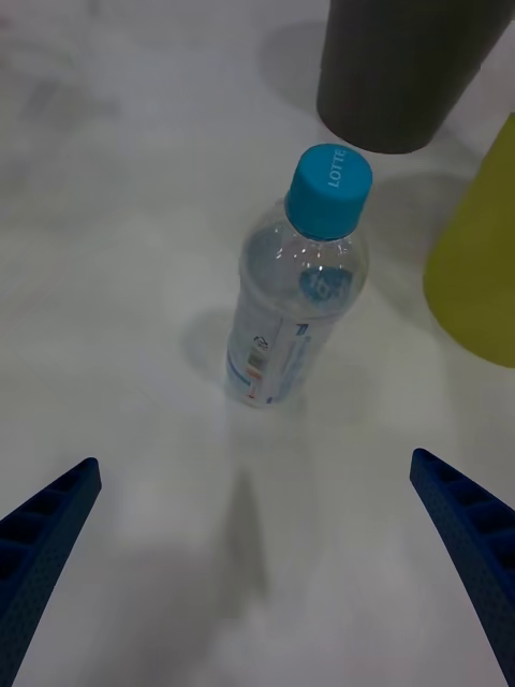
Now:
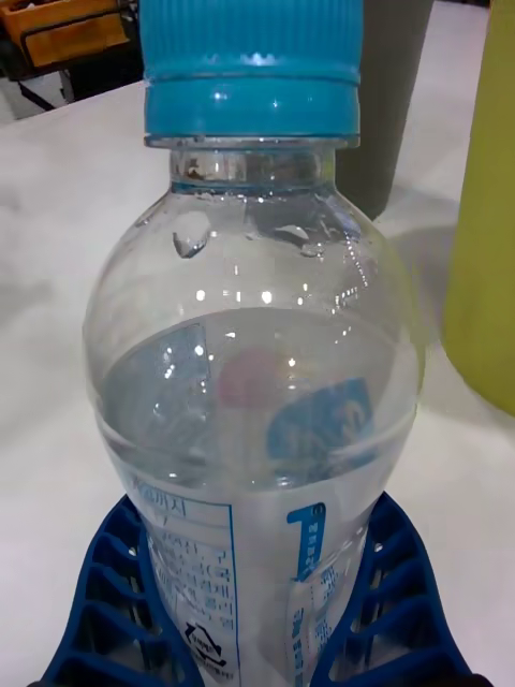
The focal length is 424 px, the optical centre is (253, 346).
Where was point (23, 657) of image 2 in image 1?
[77, 367]
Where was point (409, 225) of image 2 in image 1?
[439, 166]
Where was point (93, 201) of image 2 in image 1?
[171, 31]
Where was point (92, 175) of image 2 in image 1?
[173, 0]
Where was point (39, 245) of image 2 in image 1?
[113, 58]
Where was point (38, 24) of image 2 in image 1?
out of view
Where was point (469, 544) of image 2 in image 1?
[384, 394]
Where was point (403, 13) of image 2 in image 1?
out of view
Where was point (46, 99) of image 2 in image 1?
out of view
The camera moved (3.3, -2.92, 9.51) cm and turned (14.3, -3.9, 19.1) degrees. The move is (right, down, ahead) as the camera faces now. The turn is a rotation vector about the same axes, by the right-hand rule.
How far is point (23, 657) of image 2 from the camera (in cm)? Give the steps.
Same point in image 1: (77, 367)
Lens distortion: too large to triangulate
Estimated depth ≈ 22.2 cm
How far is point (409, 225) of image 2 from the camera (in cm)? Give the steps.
Same point in image 1: (439, 166)
Lens distortion: small
Corrected for the turn = (439, 166) rotated by (-14.3, 3.9, -19.1) degrees = (407, 225)
Disparity in x = 407 − 409 = -2 px, too small to triangulate
Estimated depth ≈ 43.2 cm
